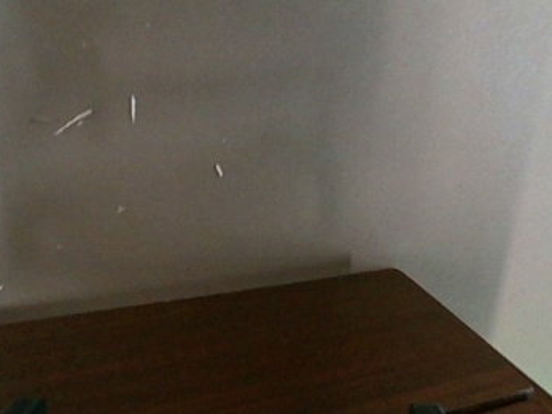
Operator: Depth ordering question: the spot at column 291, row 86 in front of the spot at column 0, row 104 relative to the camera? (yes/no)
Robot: No.
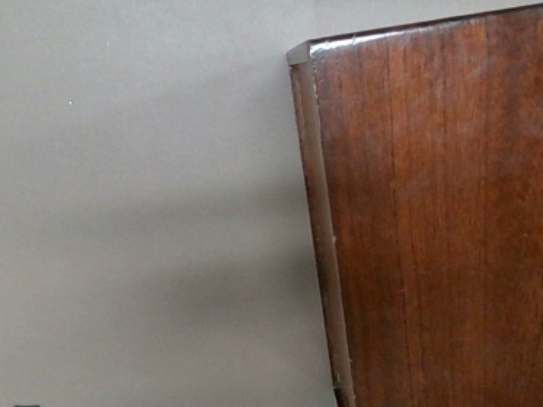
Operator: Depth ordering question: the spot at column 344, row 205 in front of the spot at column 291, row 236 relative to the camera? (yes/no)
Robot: Yes.
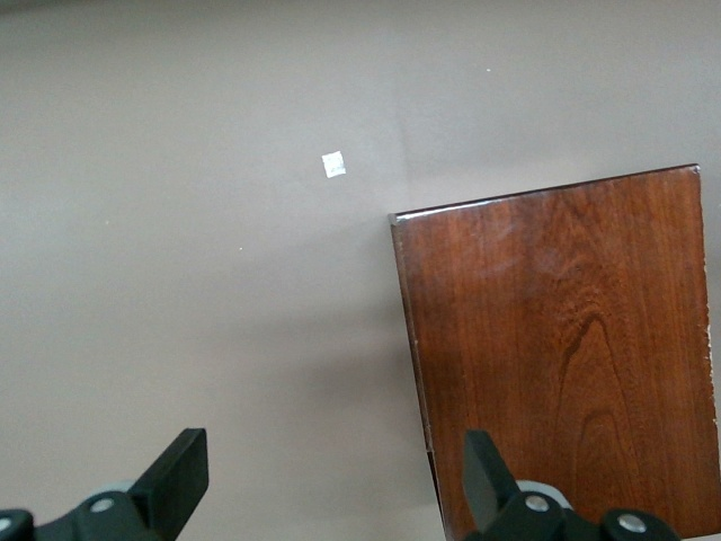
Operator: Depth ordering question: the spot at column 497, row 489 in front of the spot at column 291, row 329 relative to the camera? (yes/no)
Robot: Yes.
